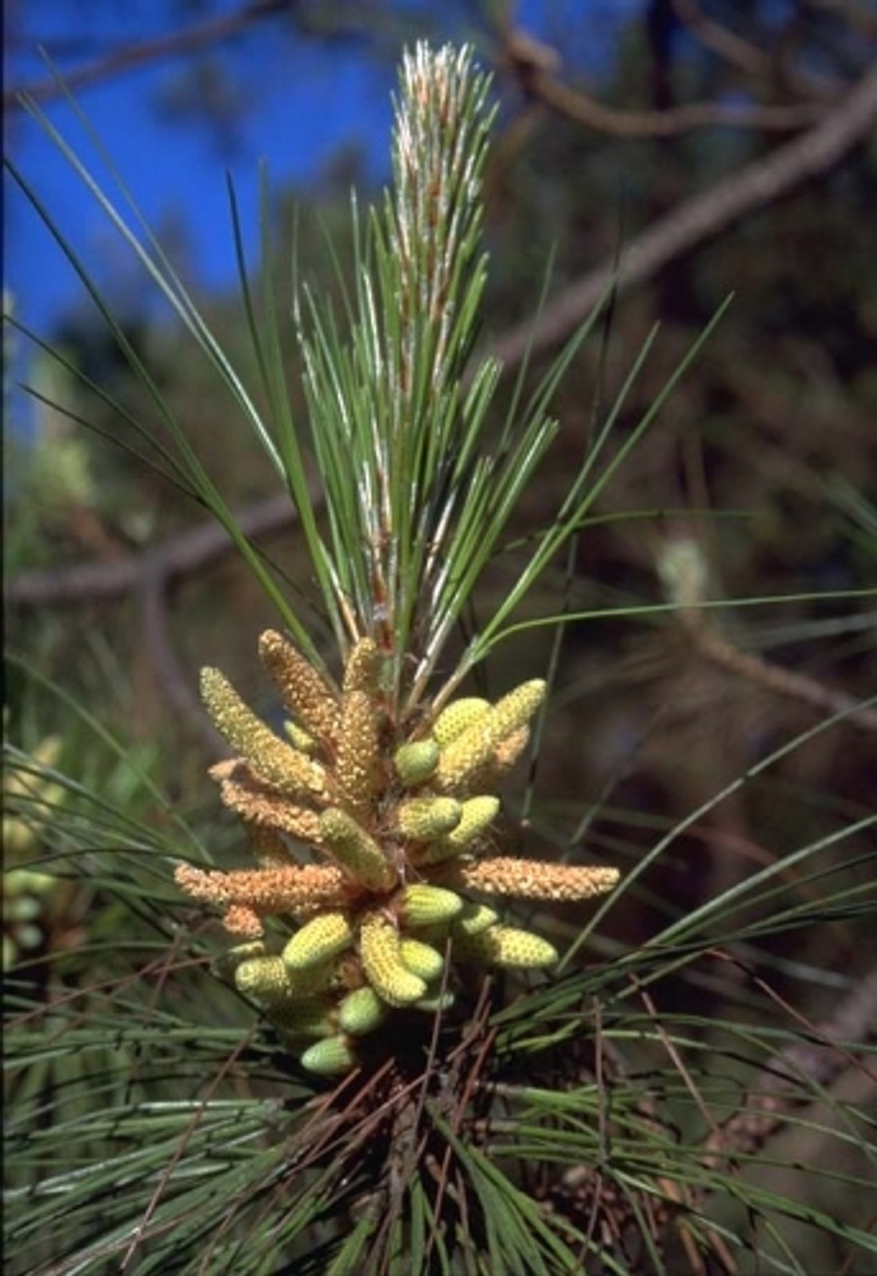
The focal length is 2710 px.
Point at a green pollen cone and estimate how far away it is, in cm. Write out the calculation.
Location: (505, 948)
Endpoints: (453, 944), (556, 952)
Apparent size = √((556 - 453)² + (952 - 944)²) = 103 px
Actual size ≈ 2.1 cm
Depth = focal length × actual size / apparent size = 2710 × 2.1 / 103 = 55.3 cm
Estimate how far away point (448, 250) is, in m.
0.568
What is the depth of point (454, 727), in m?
0.561
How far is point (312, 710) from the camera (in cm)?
55.5
